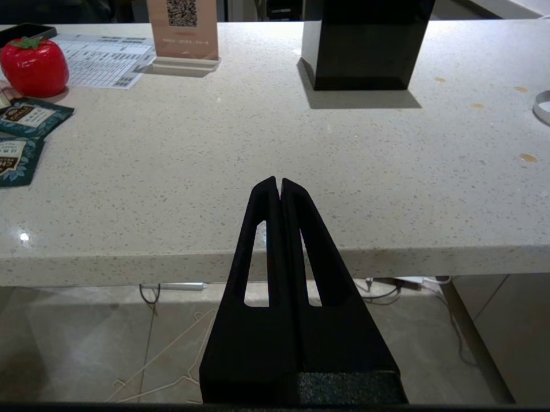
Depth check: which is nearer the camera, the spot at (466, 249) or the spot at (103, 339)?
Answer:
the spot at (466, 249)
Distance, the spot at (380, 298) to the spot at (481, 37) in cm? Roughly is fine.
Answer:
87cm
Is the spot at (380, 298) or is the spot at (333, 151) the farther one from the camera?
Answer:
the spot at (380, 298)
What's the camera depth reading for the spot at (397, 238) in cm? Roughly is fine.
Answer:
34cm
